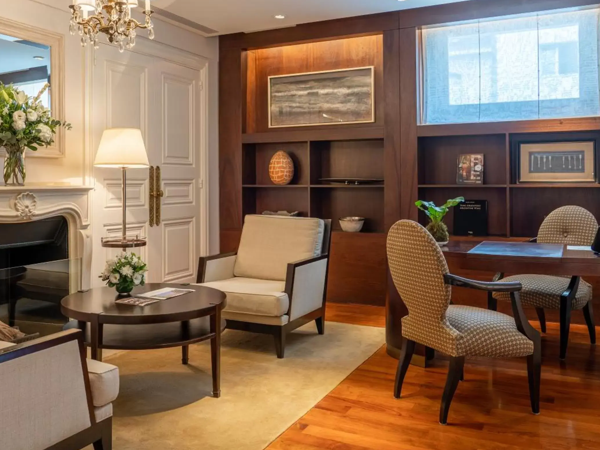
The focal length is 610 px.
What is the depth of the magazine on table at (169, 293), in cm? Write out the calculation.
Edge pixels: (137, 295), (194, 290)
Real size ≈ 33.2 cm
Size in the image = √((194 - 137)² + (295 - 290)²) = 57 px
Distance = focal length × real size / size in the image = 610 × 33.2 / 57 = 355.3 cm
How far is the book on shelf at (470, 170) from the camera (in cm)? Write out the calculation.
Edge pixels: (470, 153), (470, 184)
Real size ≈ 27.4 cm
Size in the image = 184 - 153 = 31 px
Distance = focal length × real size / size in the image = 610 × 27.4 / 31 = 539.2 cm
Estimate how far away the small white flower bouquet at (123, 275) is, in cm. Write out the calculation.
Edge pixels: (106, 285), (143, 261)
Real size ≈ 24.7 cm
Size in the image = √((143 - 106)² + (285 - 261)²) = 44 px
Distance = focal length × real size / size in the image = 610 × 24.7 / 44 = 342.4 cm
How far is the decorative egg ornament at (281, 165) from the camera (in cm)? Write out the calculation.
Edge pixels: (281, 150), (281, 185)
Real size ≈ 36.1 cm
Size in the image = 185 - 150 = 35 px
Distance = focal length × real size / size in the image = 610 × 36.1 / 35 = 629.2 cm
